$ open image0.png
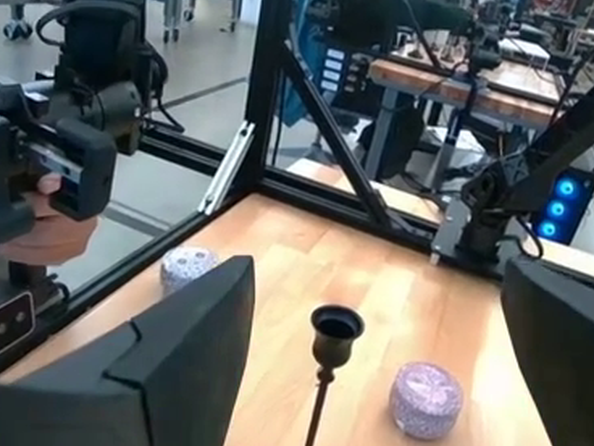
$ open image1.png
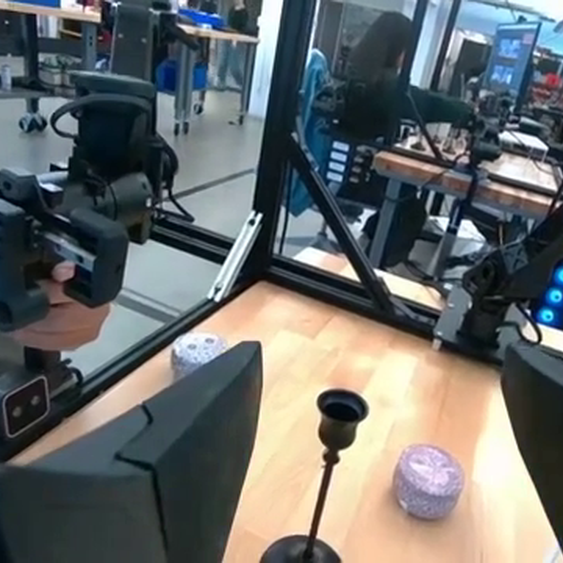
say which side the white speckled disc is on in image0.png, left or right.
right
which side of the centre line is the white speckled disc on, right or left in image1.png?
right
